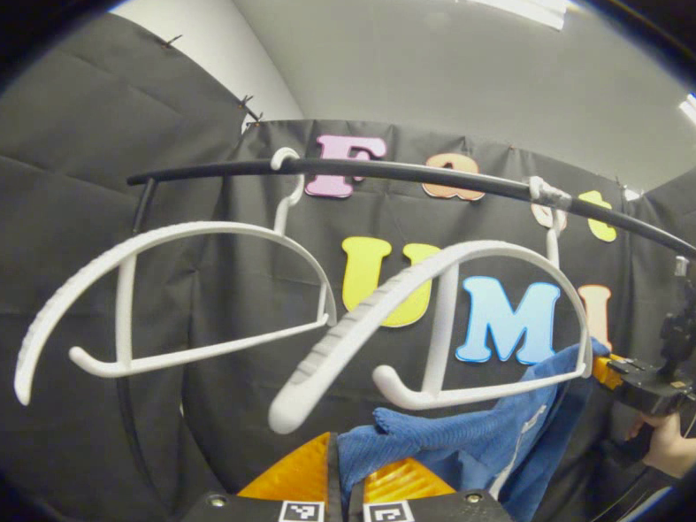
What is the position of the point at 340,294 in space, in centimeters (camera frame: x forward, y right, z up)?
(87.4, -2.5, -11.7)

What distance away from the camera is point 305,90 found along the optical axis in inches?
87.44

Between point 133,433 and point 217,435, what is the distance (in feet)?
2.089

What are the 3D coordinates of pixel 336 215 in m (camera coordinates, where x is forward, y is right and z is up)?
(0.941, -0.038, 0.175)

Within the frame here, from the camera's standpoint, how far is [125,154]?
1.910ft

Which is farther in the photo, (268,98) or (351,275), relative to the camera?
(268,98)

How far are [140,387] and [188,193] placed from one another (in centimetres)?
73.2

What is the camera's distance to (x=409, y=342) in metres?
0.783

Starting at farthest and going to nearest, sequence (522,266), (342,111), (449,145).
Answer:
(342,111)
(449,145)
(522,266)

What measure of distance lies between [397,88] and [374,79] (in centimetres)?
22.5

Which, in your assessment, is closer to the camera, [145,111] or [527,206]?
[145,111]

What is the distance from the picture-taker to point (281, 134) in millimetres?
1064

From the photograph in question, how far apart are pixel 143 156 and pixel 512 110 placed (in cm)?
273.7

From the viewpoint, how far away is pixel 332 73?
6.533ft

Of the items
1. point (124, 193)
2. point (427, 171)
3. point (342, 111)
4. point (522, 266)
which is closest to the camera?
point (427, 171)

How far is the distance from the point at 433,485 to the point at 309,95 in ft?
9.754

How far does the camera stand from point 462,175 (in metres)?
0.213

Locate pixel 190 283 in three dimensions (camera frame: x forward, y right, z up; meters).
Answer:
(0.833, -0.523, -0.075)

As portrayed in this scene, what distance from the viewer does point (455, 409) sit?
2.149 feet

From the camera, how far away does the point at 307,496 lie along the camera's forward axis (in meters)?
0.057

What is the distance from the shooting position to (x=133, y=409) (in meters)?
0.541

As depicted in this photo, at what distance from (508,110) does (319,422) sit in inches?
114.24

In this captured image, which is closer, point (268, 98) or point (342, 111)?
point (268, 98)
